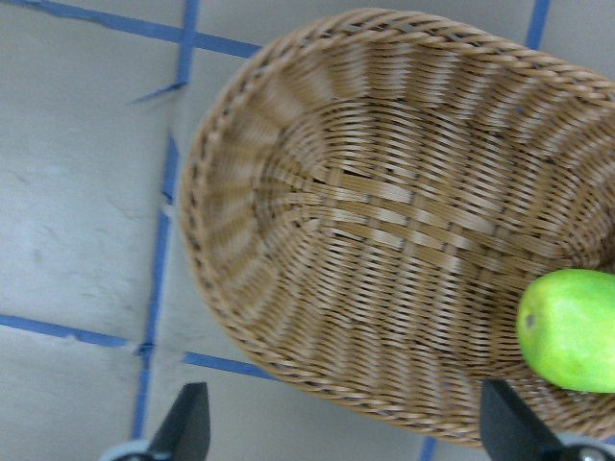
How far do the arm's fingertips sit from the green apple, in inches? Answer: 7.8in
